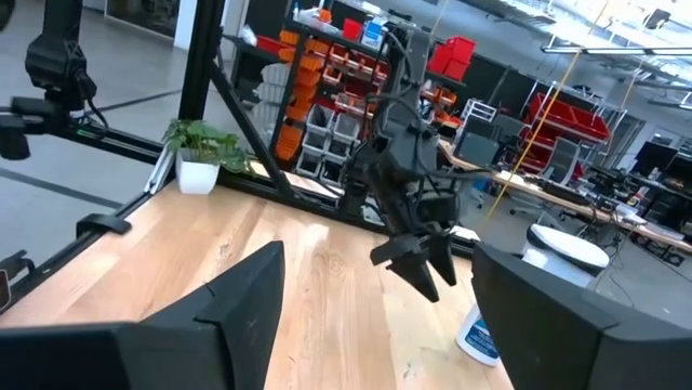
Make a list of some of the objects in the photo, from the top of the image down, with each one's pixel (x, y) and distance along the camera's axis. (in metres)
red storage bin: [351, 30], 2.354 m
orange storage bin: [291, 38], 2.692 m
red storage bin: [269, 44], 4.412 m
red storage bin: [462, 48], 2.266 m
orange storage bin: [321, 48], 2.567 m
red storage bin: [455, 69], 2.308 m
orange storage bin: [306, 78], 2.703 m
orange storage bin: [293, 112], 2.866 m
potted green plant: [200, 148], 0.653 m
office chair: [479, 151], 2.409 m
black computer monitor: [652, 155], 4.645 m
office chair: [561, 165], 4.292 m
wooden desk: [347, 322], 0.495 m

